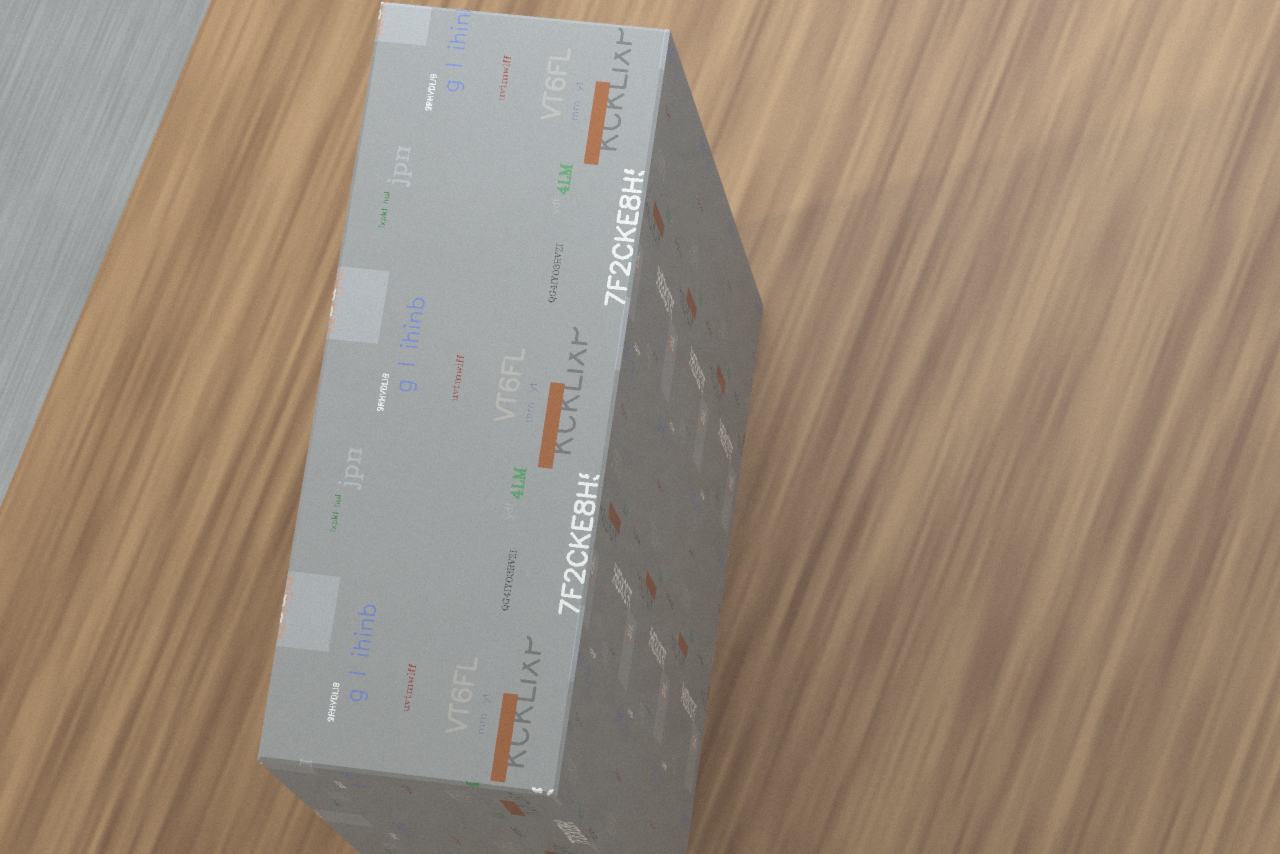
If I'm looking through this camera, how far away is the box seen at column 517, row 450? About 93.7 centimetres
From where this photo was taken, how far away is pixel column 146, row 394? About 117.3 centimetres
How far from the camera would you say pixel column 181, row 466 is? About 116.7 centimetres
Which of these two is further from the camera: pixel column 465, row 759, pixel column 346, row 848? Pixel column 346, row 848
